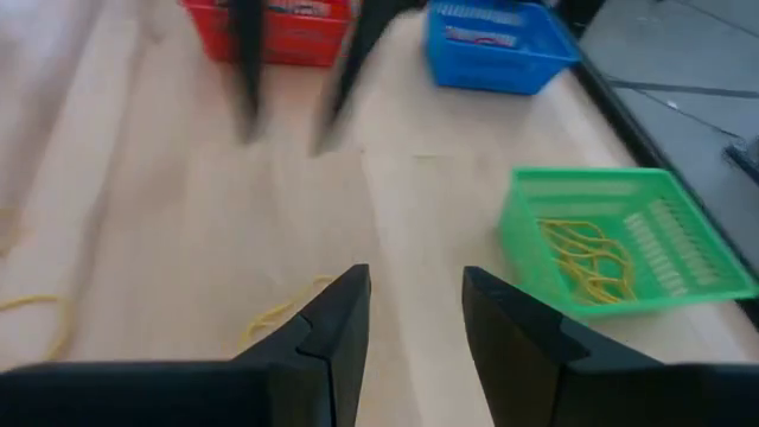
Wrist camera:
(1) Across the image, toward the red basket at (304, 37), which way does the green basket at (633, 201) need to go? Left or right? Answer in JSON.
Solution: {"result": "left"}
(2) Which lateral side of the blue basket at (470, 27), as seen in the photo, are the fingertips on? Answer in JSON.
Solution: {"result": "left"}
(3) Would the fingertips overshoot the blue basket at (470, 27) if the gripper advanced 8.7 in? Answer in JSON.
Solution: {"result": false}
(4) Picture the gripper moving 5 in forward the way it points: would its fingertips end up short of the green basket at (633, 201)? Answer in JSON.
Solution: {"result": true}
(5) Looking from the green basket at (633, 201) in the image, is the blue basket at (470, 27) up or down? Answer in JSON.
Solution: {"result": "up"}
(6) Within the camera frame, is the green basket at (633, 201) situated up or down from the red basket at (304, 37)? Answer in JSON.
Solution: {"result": "down"}
